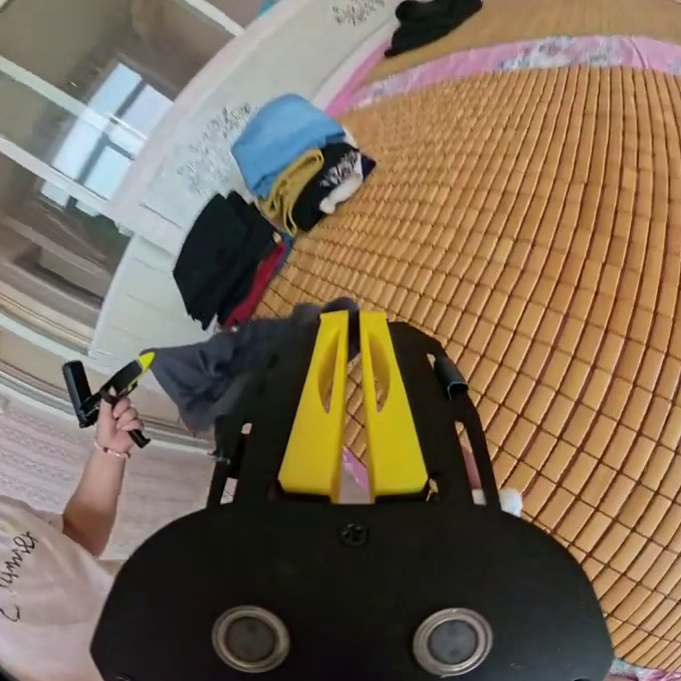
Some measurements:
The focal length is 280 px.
At what distance from the camera does the spot at (408, 525) appear?
[1] 4.8 cm [2] 8.2 cm
=> [1]
Quick one: depth of the spot at (327, 548)?
[1] 2.4 cm [2] 4.6 cm
=> [2]
Can you estimate how far the spot at (327, 538) is from the spot at (327, 548) (centimeters)?
=> 0.2 cm
What is the distance between the camera and the spot at (312, 557)?
[1] 4.4 cm [2] 7.6 cm [3] 1.5 cm [4] 2.6 cm
=> [1]
distance from camera to the spot at (327, 538)?
[1] 2.8 cm [2] 4.7 cm
=> [2]
Would the spot at (260, 512) be more than 8 cm from the camera in this shot?
[1] No [2] Yes
=> [1]
At what distance from the camera does the spot at (284, 513) appear?
[1] 5.1 cm [2] 13.0 cm [3] 20.7 cm [4] 8.1 cm
=> [1]
how far away is the spot at (464, 529) from the camera in this shot
[1] 4.5 cm [2] 8.0 cm [3] 2.6 cm
=> [1]
